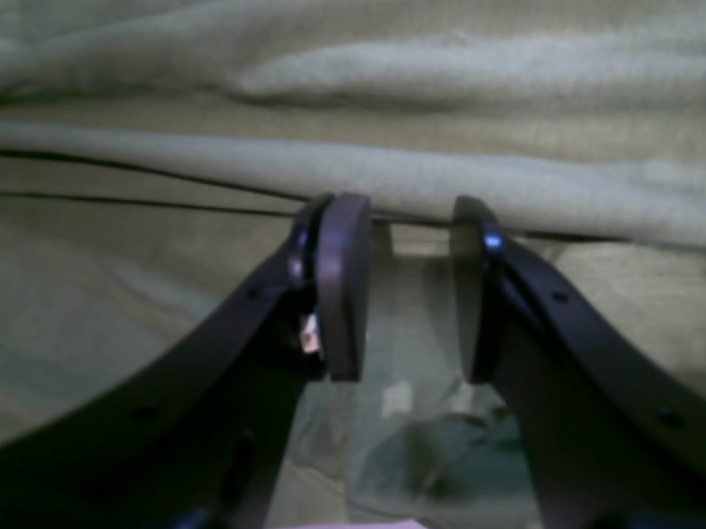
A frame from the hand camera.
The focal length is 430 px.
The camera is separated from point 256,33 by 16 centimeters.
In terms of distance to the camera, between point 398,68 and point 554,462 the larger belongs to point 398,68.
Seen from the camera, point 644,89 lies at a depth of 13 centimeters.
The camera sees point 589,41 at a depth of 14 centimeters.
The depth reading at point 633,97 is 13 centimeters.
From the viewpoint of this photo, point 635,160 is 14 centimeters away.
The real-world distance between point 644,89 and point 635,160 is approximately 2 centimeters.
